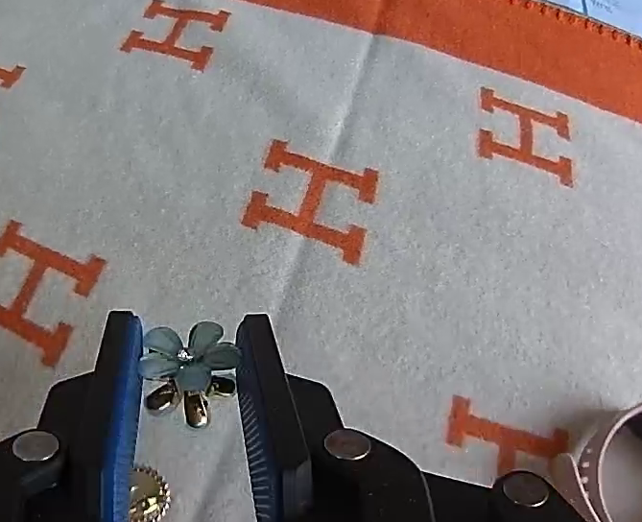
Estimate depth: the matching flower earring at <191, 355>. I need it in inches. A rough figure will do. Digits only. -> 5
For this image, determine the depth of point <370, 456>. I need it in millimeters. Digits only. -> 86
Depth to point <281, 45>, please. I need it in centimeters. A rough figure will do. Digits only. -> 27
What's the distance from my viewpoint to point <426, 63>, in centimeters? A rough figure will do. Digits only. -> 27
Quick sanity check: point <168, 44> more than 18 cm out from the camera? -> yes
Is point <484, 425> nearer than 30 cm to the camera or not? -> yes
